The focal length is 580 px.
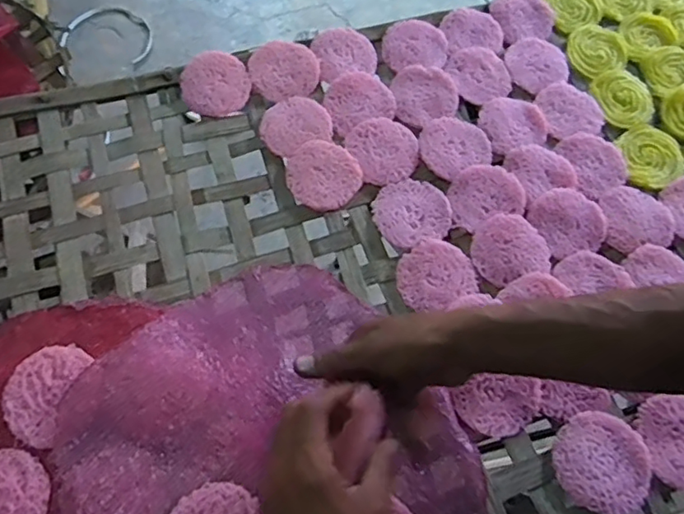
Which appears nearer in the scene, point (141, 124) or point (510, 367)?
point (510, 367)

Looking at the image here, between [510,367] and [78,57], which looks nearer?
[510,367]

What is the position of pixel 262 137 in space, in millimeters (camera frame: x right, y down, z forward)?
(-86, -130, 624)

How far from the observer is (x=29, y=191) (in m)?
0.59

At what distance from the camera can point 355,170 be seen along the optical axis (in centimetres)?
61.0

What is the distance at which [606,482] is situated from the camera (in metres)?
0.50

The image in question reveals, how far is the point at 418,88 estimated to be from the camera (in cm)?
64.6

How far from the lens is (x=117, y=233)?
1.899ft

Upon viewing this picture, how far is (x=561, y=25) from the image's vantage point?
707mm

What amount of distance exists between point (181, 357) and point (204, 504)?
0.12 metres

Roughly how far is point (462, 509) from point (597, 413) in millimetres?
145

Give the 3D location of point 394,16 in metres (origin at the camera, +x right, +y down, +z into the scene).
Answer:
(0.181, -0.831, 1.944)

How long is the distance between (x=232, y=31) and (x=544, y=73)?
1.45m

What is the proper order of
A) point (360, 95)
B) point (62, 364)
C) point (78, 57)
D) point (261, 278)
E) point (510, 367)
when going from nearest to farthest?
1. point (510, 367)
2. point (62, 364)
3. point (261, 278)
4. point (360, 95)
5. point (78, 57)

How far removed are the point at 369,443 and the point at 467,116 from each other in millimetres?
393

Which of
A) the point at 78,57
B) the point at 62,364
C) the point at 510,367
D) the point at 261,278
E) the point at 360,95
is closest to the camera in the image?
the point at 510,367

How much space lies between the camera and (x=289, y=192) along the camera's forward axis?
1.988 ft

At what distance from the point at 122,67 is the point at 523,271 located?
164.0 centimetres

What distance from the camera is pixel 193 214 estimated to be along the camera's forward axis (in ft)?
1.95

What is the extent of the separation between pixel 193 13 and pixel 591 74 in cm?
158.2

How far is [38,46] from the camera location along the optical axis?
0.67m

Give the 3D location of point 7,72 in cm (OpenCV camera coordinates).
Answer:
(-37.9, -20.9, 64.9)

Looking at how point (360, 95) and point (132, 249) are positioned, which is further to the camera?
point (360, 95)
